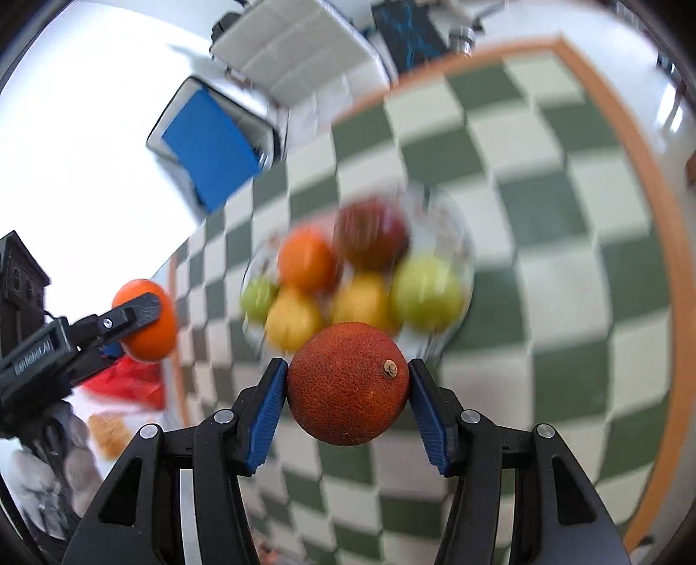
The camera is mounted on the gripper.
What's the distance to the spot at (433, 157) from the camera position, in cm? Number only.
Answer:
22.6
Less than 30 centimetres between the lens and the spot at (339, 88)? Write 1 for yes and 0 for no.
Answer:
0
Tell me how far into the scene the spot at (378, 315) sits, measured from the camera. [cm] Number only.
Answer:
19.6
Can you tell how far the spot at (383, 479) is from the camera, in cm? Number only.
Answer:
23.5
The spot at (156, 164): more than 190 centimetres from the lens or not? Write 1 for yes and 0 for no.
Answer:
0
